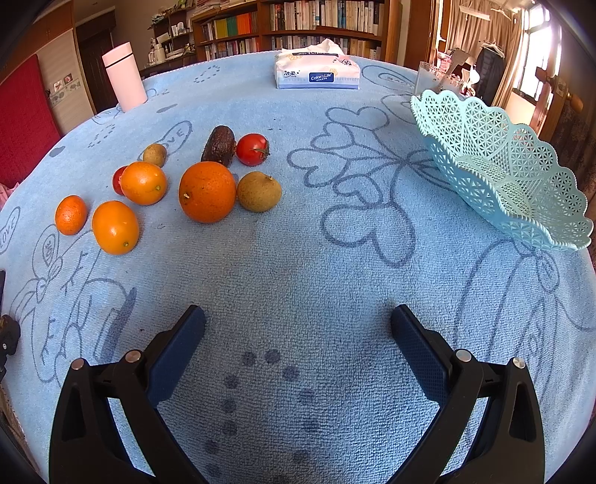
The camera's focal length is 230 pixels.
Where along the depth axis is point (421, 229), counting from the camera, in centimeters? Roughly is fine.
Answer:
14 centimeters
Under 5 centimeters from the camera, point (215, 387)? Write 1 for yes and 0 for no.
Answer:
0
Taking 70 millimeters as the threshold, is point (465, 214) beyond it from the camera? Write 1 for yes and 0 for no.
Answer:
1
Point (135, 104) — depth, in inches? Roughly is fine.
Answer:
13 inches
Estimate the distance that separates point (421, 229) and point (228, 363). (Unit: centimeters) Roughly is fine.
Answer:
14 centimeters
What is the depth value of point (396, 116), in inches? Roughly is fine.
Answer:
9 inches
